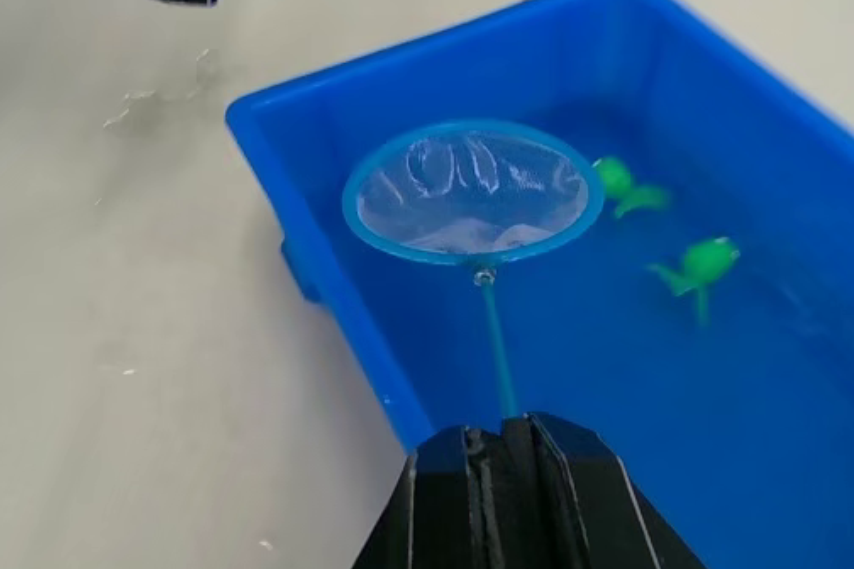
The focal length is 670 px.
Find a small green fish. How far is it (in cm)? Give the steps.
Location: (707, 261)
Edge pixels: (678, 295), (732, 244)
Size in pixels = sqrt((732 - 678)^2 + (295 - 244)^2) = 74 px
Real size ≈ 2.9 cm
Depth = focal length * real size / size in pixels = 670 * 2.9 / 74 = 26.3 cm
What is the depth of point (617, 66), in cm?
30.6
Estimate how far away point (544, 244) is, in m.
0.193
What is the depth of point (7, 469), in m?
0.283
